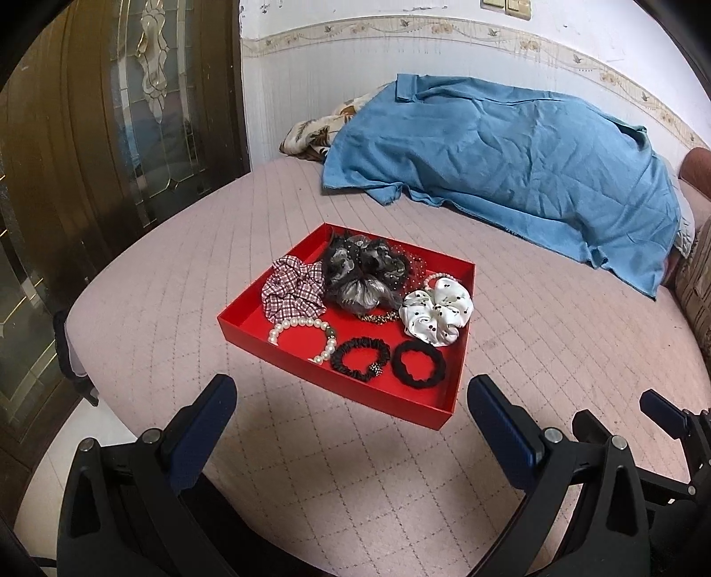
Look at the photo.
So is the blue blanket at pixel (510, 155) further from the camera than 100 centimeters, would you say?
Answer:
no
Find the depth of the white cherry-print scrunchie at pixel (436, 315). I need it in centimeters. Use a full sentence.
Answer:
The white cherry-print scrunchie at pixel (436, 315) appears at a camera distance of 27.2 centimeters.
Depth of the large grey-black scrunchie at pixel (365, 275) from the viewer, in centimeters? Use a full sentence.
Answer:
The estimated depth of the large grey-black scrunchie at pixel (365, 275) from the camera is 29.6 centimeters.
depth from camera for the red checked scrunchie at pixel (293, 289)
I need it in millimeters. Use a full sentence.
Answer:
The distance from the camera to the red checked scrunchie at pixel (293, 289) is 303 millimeters.
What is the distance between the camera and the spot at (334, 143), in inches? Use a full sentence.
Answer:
Seen from the camera, the spot at (334, 143) lies at a depth of 25.3 inches.
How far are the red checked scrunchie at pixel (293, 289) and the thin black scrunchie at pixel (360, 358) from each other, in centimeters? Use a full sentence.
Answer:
The estimated distance from the thin black scrunchie at pixel (360, 358) to the red checked scrunchie at pixel (293, 289) is 10.9 centimeters.
